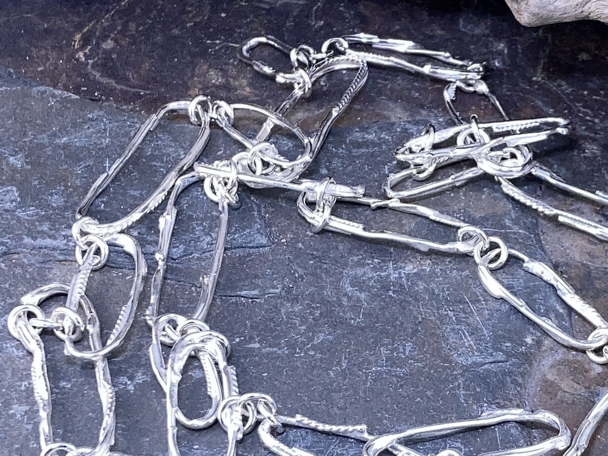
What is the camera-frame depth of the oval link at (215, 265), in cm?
21.2
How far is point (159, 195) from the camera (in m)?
0.21
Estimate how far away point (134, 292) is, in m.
0.18
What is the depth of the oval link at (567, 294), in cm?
20.4
